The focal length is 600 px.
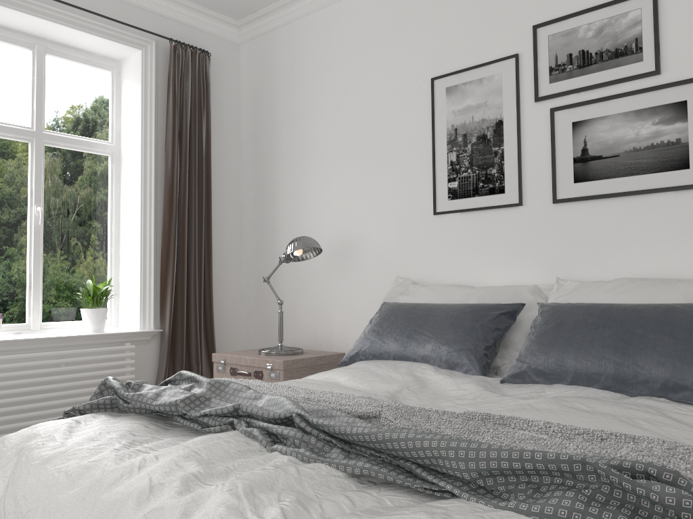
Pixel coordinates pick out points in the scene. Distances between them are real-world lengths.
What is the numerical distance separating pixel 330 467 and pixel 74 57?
3.78 m

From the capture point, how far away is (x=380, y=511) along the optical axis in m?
1.14

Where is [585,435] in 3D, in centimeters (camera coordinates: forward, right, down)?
(148, 59, 44)

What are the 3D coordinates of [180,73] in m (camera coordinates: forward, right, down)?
(4.22, -1.17, -1.31)

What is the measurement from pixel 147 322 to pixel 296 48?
2198 millimetres

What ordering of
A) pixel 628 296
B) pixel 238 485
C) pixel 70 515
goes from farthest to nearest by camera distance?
pixel 628 296, pixel 70 515, pixel 238 485

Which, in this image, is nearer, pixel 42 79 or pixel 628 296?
pixel 628 296

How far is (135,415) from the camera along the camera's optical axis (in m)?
1.98

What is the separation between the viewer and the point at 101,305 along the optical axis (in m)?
3.97

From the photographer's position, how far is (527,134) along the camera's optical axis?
10.3 feet

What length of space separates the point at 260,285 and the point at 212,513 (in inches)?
133

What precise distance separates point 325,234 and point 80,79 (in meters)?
2.02

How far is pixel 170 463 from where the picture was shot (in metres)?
1.43

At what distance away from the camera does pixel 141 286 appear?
160 inches

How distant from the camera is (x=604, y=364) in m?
2.17

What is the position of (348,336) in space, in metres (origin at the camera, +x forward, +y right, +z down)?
(3.91, 0.02, 0.50)

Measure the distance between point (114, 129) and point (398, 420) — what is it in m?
3.51

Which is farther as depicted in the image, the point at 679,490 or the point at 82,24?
the point at 82,24

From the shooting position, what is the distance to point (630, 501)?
1006 millimetres

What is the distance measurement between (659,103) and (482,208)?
975 mm

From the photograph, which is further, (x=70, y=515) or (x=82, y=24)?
(x=82, y=24)

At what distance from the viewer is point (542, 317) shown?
8.25ft

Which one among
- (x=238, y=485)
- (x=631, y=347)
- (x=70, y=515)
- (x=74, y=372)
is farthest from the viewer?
(x=74, y=372)
